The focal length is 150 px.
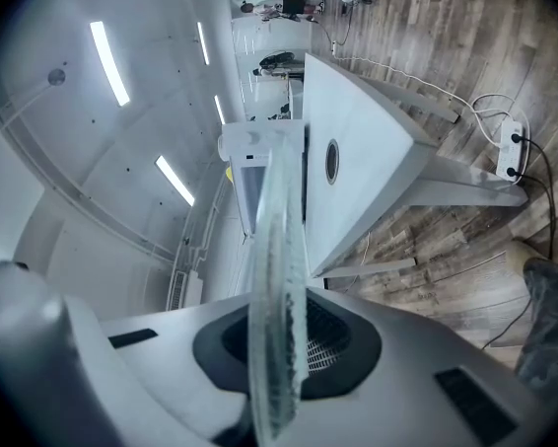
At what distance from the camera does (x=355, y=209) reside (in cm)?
13.3

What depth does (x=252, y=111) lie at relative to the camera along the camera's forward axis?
3855 millimetres

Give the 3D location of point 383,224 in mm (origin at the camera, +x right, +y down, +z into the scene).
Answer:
(869, 14, 1065)

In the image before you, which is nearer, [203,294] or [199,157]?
[203,294]

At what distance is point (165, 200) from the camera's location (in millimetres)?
2851

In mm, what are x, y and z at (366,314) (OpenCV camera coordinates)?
(44, 47, 62)

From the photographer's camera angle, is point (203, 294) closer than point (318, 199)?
No

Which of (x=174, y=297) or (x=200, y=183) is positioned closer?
(x=174, y=297)

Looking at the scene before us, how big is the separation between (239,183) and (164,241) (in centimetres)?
335.2

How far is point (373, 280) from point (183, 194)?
10.974 ft

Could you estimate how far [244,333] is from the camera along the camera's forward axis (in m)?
0.069

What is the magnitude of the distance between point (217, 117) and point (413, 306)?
612.0cm

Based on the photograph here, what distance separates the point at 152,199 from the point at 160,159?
3.242 ft

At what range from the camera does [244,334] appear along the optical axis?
2.71 inches

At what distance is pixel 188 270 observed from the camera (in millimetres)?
3026

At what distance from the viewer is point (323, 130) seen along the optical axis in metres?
0.230

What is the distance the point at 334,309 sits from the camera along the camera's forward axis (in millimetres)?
72

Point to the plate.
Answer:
[274,293]
